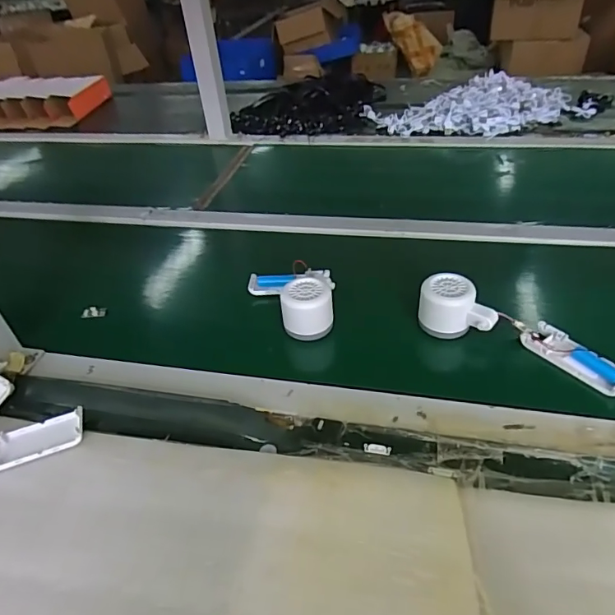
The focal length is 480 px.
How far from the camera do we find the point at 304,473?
400 mm

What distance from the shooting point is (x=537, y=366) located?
0.50 m

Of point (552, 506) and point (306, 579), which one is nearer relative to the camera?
point (306, 579)

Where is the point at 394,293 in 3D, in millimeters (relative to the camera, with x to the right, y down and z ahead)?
(118, -20, 649)

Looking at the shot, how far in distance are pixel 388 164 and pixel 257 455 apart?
0.70 meters

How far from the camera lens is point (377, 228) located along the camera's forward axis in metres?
0.73

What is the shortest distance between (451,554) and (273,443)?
17.3 cm

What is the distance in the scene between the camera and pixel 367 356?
64.5 centimetres

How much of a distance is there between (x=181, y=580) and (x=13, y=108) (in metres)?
1.38

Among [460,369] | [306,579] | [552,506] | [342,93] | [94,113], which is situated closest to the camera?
[306,579]

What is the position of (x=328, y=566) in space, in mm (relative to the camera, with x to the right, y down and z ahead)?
(15, 187, 343)

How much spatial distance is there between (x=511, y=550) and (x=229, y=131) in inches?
37.40

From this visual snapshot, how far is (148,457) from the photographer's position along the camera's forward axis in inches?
17.01

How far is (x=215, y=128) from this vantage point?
1.02 metres

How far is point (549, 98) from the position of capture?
1.02 meters

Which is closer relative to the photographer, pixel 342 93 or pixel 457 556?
pixel 457 556

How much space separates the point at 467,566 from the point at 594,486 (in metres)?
0.13

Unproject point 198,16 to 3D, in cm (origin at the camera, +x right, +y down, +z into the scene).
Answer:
(-20.6, -54.9, 89.8)

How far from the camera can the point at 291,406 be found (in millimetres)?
468

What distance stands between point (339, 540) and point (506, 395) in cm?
27.3

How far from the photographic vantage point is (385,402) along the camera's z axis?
46.5 centimetres

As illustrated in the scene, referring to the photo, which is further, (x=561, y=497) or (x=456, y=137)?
(x=456, y=137)

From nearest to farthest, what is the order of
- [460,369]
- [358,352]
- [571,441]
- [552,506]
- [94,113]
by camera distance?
[552,506]
[571,441]
[460,369]
[358,352]
[94,113]
